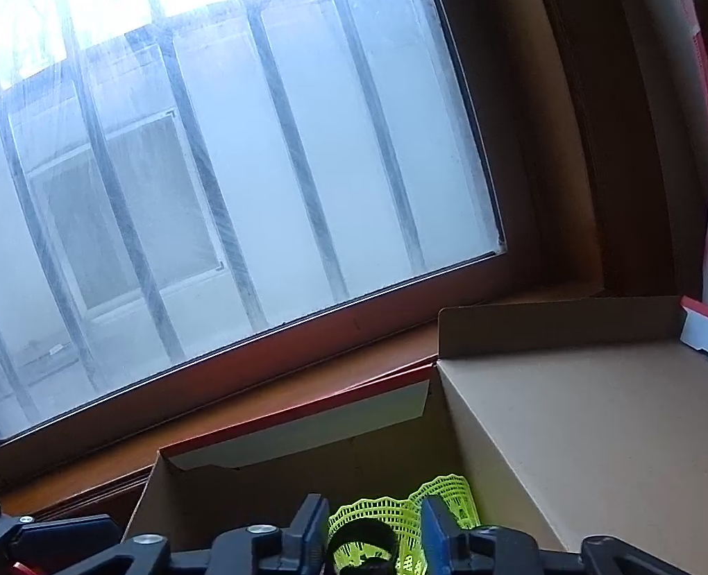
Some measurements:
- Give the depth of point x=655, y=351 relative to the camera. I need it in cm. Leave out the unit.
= 38.4
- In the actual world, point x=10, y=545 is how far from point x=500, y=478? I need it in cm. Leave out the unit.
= 25.9
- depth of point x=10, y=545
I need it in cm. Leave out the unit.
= 17.7
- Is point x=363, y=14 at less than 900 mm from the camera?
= yes
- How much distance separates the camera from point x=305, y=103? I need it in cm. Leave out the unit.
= 65.1
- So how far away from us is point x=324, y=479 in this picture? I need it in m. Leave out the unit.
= 0.408
